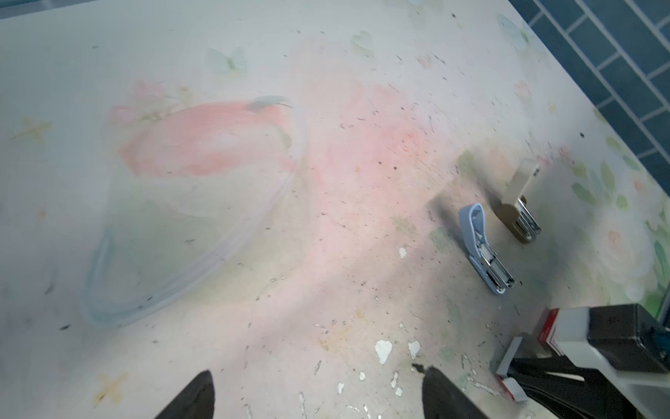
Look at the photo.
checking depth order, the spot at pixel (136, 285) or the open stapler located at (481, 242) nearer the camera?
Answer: the spot at pixel (136, 285)
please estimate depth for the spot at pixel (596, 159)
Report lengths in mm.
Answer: Maybe 491 mm.
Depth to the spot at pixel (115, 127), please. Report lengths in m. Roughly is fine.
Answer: 0.24 m.
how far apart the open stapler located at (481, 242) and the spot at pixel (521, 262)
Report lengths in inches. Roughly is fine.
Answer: I'd say 3 in.
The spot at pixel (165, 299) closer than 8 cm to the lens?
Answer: no
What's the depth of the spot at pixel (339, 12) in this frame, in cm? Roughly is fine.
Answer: Depth: 40 cm.
